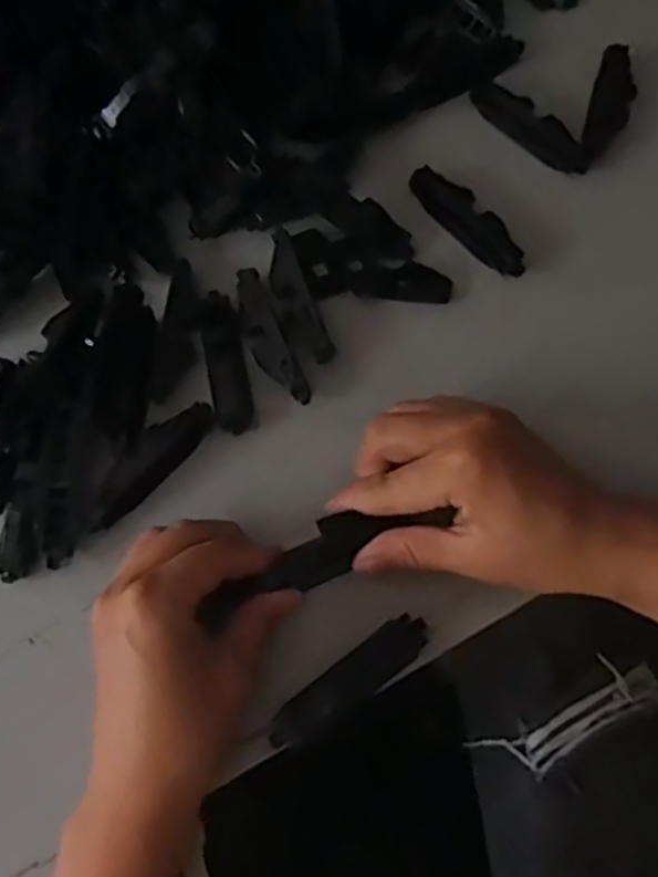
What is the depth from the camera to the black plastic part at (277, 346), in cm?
41.4
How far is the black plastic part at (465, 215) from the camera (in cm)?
43.6
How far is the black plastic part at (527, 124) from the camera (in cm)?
46.2
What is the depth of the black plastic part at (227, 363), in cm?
41.6
